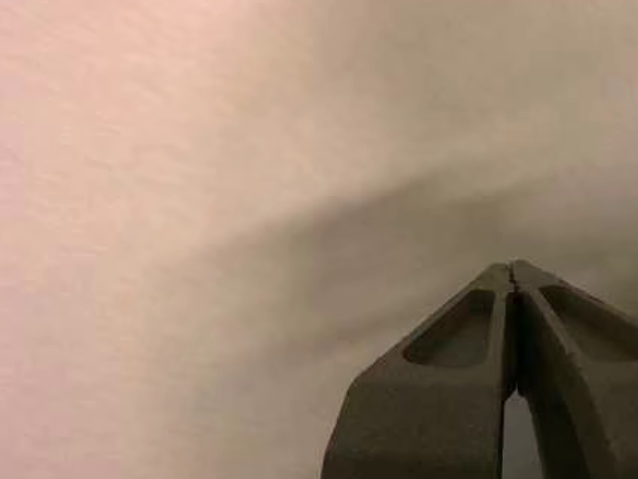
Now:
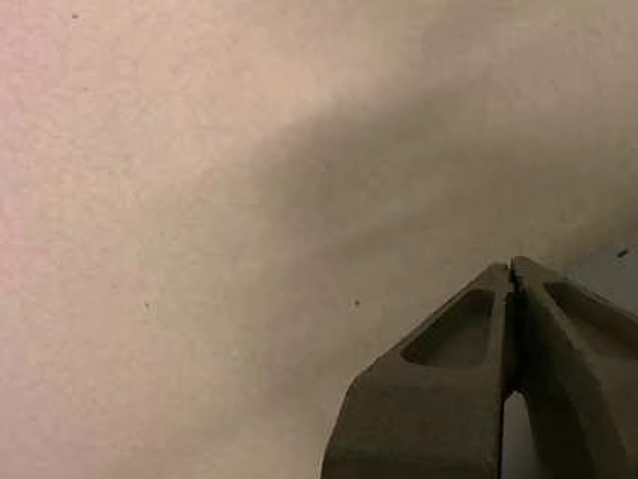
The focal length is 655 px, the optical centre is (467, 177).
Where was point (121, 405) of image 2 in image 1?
out of view
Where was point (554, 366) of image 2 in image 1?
on the gripper
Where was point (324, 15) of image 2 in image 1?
hidden
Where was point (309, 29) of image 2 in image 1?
hidden
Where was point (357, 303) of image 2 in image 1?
out of view
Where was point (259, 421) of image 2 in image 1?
out of view
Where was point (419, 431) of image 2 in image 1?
on the gripper
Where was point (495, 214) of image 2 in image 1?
out of view
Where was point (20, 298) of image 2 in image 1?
out of view
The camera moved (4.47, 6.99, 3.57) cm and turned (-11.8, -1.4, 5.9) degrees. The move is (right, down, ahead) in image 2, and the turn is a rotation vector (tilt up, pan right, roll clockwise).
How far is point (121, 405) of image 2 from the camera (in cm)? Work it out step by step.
Match in image 1: out of view, so can't triangulate
Depth ~ 20.2 cm
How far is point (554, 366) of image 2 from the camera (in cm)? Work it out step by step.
Match in image 1: it moves with the camera, so can't triangulate
Depth ~ 10.2 cm
